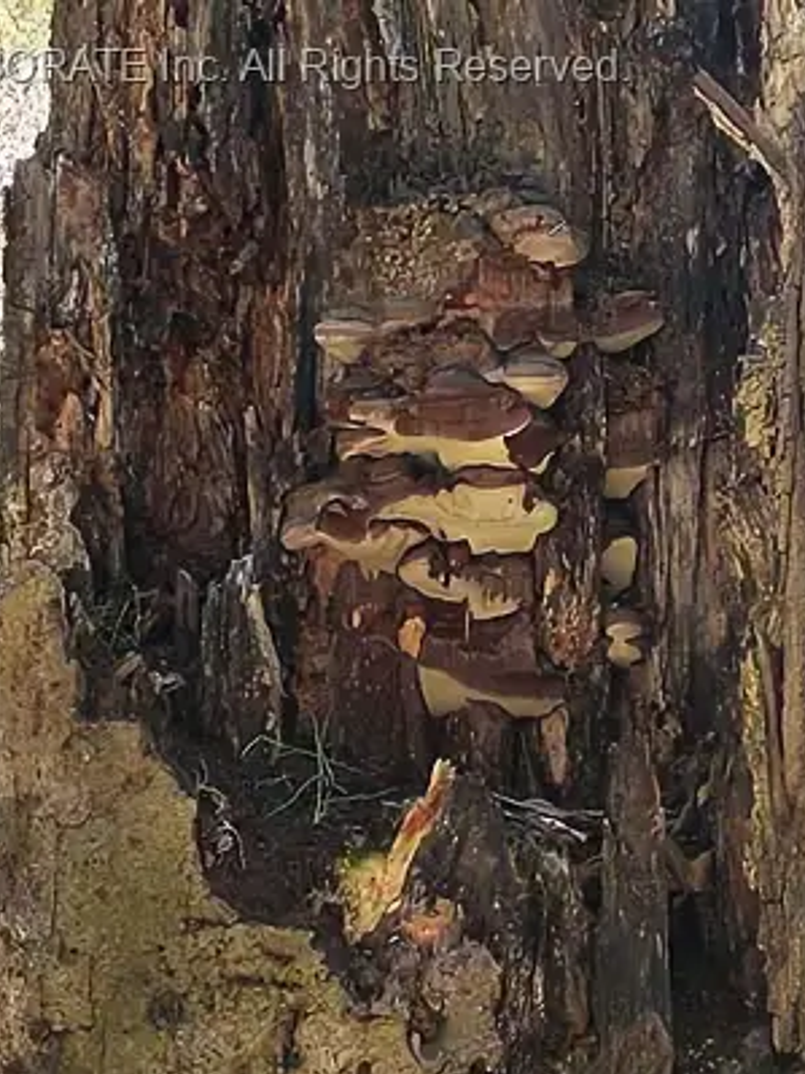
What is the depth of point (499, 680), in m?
1.496
